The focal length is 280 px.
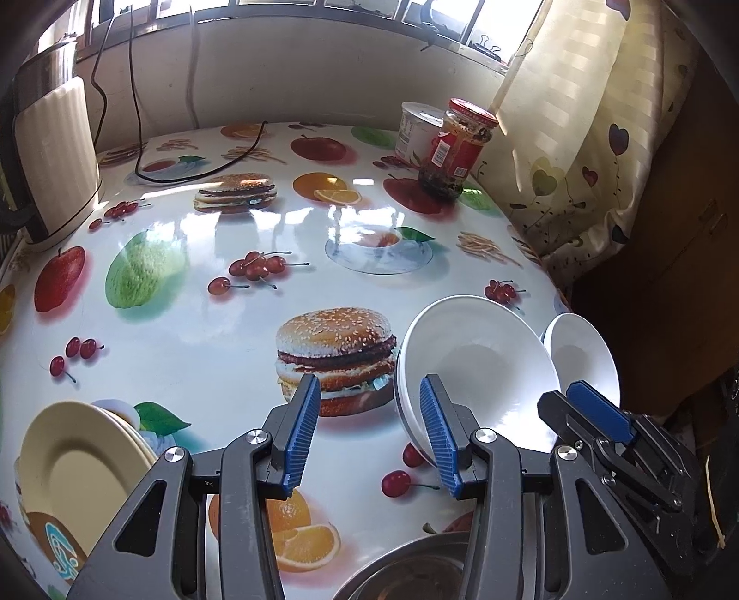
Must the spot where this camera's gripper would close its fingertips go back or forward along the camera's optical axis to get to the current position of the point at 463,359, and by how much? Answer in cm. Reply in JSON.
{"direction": "forward", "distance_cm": 3.1}

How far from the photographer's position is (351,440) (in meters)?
0.172

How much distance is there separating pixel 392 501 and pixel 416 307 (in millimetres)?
157

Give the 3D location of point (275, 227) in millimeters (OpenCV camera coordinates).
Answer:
(-88, -78, 254)

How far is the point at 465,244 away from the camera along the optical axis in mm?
315

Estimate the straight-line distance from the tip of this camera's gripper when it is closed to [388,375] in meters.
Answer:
0.075

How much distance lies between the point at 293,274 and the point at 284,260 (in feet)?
0.058

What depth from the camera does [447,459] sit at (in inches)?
2.82

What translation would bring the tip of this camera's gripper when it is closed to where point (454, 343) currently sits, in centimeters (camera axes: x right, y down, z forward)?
(5.1, -1.5, 3.0)

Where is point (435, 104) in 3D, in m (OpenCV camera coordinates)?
(0.137, -0.412, 0.449)

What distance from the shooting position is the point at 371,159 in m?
0.378

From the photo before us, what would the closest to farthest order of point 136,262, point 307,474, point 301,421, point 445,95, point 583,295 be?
point 301,421
point 307,474
point 136,262
point 445,95
point 583,295

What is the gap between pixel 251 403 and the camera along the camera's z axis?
0.548 ft

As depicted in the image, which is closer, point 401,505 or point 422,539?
point 422,539

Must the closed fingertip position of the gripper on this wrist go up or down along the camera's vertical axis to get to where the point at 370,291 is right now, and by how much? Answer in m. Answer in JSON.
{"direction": "up", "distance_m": 0.050}

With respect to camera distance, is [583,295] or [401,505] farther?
[583,295]

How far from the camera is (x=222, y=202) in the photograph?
257 mm

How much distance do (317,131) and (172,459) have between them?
18.69 inches

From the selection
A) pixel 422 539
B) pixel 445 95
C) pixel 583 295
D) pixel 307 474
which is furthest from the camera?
pixel 583 295

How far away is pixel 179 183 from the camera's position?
0.260m

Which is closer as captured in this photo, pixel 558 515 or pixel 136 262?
pixel 558 515

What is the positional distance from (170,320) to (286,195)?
0.593 ft

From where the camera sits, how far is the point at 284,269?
231 mm

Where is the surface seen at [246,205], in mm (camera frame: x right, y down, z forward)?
(-125, -108, 262)

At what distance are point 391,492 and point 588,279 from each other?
90.8 cm

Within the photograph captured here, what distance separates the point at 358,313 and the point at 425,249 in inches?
4.53

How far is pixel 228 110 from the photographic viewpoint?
13.94 inches
